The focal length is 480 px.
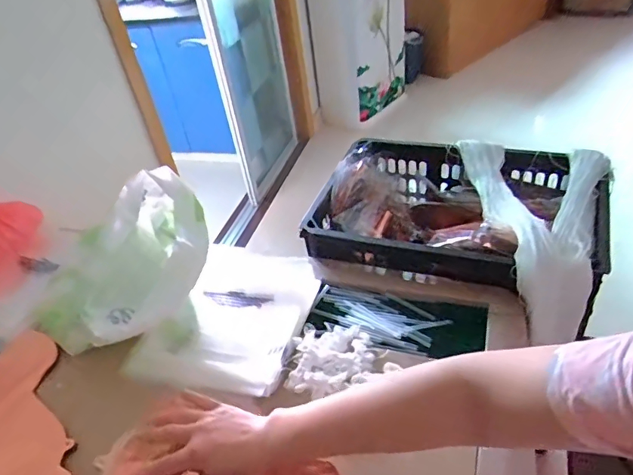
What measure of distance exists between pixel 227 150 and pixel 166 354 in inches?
83.74

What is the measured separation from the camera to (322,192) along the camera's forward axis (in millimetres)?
821

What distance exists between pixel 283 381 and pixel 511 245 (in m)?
0.363

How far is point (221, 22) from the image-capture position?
6.463 feet

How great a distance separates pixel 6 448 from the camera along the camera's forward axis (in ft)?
1.824

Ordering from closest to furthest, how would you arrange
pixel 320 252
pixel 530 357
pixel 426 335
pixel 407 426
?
pixel 530 357, pixel 407 426, pixel 426 335, pixel 320 252

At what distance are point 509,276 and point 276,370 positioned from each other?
1.112 feet

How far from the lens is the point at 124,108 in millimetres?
1344

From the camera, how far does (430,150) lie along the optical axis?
903 millimetres

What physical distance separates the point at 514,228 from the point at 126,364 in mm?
563

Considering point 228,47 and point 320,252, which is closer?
point 320,252

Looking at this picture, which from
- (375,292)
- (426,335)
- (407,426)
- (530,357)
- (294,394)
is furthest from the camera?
(375,292)

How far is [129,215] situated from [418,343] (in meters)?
0.437

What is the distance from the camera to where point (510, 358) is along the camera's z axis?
0.399 metres

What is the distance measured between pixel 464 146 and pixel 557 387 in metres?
0.615

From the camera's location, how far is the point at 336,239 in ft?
2.499

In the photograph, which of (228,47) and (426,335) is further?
(228,47)

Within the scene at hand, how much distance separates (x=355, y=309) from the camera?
2.232ft

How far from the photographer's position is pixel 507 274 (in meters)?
0.653

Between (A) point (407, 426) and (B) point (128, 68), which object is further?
(B) point (128, 68)

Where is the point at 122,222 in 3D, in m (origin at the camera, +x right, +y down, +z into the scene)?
(-0.268, -0.020, 0.656)

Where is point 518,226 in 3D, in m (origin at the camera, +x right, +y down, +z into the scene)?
(0.283, -0.015, 0.665)

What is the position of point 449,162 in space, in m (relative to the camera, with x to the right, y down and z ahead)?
(0.254, -0.144, 0.910)
